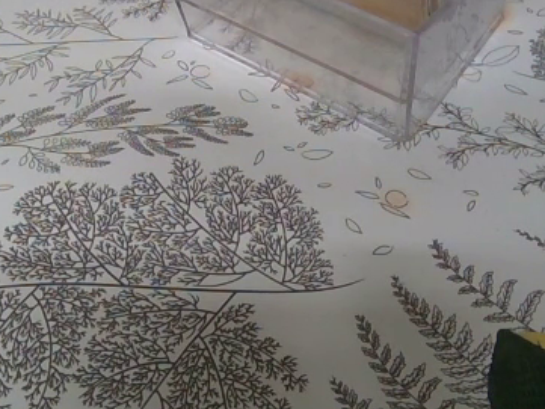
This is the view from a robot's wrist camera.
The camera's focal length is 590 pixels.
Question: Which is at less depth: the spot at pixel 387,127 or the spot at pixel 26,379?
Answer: the spot at pixel 26,379

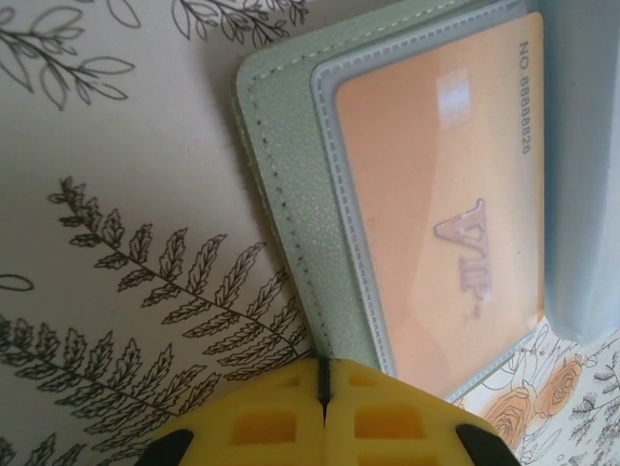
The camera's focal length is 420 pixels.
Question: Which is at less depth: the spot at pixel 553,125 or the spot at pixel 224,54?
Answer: the spot at pixel 224,54

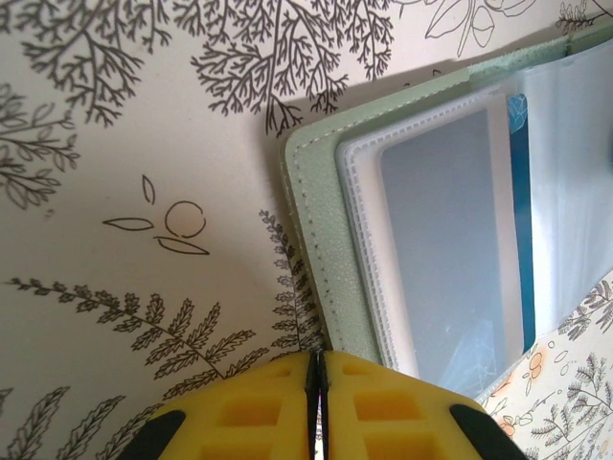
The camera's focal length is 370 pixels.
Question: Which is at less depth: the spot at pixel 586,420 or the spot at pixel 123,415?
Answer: the spot at pixel 123,415

